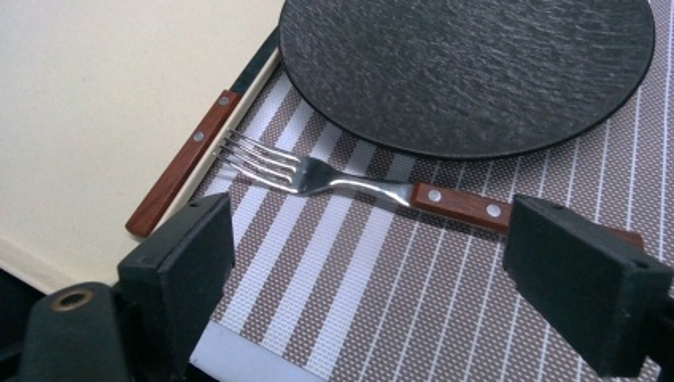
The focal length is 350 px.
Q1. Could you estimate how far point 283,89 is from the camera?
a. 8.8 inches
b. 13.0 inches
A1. a

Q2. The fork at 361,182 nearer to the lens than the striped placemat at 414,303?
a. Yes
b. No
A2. b

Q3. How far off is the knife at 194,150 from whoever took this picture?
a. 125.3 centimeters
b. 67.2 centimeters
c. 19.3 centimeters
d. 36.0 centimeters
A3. c

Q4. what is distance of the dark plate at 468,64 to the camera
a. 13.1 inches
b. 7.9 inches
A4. b

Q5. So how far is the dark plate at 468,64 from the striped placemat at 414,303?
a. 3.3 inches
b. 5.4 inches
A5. b

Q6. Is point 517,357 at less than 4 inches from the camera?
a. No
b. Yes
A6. a

